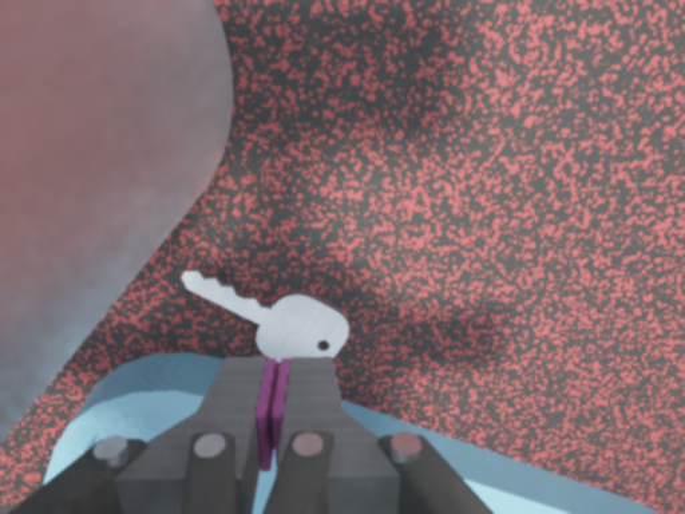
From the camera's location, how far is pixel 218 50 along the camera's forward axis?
3.77 inches

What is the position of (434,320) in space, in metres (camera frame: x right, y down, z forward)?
(0.028, 0.020, 0.140)

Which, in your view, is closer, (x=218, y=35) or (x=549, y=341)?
(x=218, y=35)

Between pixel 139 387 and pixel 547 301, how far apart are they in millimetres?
122

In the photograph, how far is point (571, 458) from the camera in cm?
16.8

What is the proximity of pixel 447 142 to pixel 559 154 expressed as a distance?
3.0cm

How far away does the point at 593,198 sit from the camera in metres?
0.12

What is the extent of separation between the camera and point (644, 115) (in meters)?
0.12

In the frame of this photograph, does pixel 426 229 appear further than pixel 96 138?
Yes

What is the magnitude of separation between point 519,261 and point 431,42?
66mm

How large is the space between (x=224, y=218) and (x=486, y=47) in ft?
0.26

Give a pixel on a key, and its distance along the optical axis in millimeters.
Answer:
(281, 319), 133 millimeters

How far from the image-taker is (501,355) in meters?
0.15

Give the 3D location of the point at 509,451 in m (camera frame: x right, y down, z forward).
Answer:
(0.060, 0.071, 0.165)

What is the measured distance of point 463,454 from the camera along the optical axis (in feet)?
0.51

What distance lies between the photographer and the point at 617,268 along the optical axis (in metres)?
0.14

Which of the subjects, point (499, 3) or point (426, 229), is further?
point (426, 229)

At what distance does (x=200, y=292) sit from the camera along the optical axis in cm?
12.9
